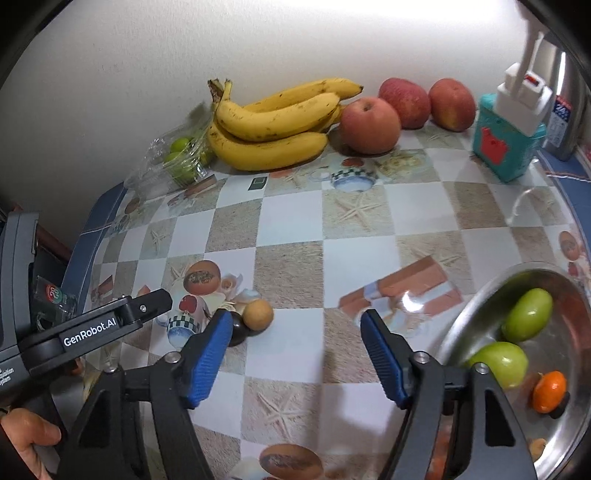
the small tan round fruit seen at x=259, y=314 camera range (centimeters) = 17.2
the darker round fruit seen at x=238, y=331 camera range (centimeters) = 17.6
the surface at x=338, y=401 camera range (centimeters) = 14.4
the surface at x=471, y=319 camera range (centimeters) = 11.5
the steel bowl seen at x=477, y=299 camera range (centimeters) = 11.7
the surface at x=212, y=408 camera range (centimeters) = 16.3
